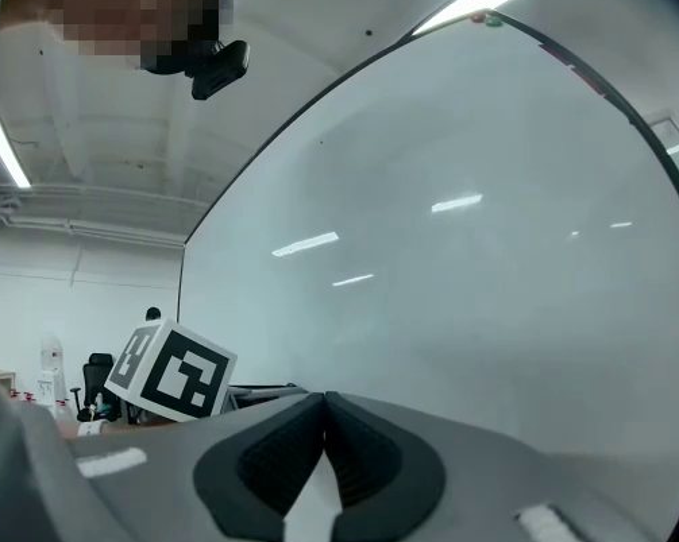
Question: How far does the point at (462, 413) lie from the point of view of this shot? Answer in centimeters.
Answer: 13.3 cm

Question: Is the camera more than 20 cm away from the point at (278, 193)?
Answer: Yes

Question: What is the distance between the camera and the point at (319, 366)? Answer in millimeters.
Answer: 227 mm

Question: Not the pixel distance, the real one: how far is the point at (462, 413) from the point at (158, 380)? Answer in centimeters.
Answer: 22.7 cm

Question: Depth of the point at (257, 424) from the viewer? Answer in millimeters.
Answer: 62 mm

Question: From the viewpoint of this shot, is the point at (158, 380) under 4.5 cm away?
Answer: No

